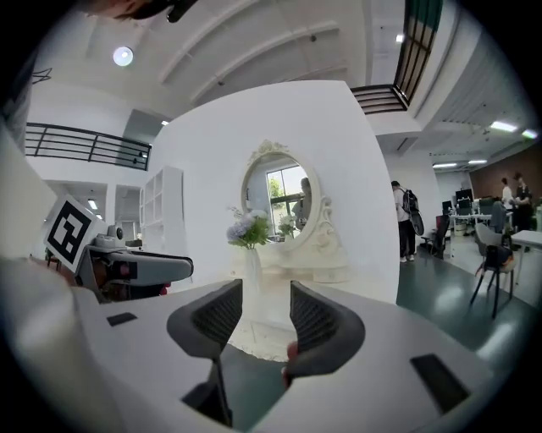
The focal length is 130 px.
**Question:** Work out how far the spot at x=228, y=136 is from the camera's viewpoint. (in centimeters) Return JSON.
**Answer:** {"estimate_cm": 95.0}

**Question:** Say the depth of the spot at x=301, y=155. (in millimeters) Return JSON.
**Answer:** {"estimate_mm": 684}

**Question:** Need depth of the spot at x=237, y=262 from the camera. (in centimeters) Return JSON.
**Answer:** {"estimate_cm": 75.7}

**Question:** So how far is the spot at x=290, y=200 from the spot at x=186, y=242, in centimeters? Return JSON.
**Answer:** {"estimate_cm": 119.5}

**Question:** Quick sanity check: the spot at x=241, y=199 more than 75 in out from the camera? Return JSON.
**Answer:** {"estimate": false}

